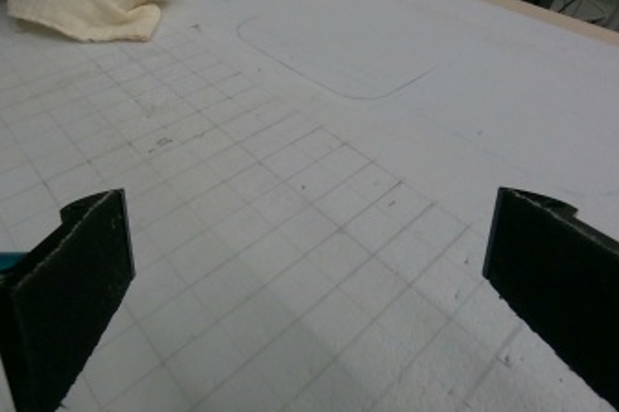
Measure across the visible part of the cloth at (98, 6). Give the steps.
Physical span ≈ 11.4 cm
Endpoints: (8, 6), (157, 6)
Apparent span = 157 - 8 = 149 px
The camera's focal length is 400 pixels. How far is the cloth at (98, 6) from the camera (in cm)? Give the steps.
Depth = focal length * physical span / apparent span = 400 * 11.4 / 149 = 30.6 cm
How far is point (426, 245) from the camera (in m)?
0.180
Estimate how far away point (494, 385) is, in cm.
13.9
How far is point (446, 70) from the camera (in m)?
0.286
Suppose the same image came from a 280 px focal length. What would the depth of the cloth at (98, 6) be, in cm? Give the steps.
Depth = focal length * physical span / apparent span = 280 * 11.4 / 149 = 21.4 cm
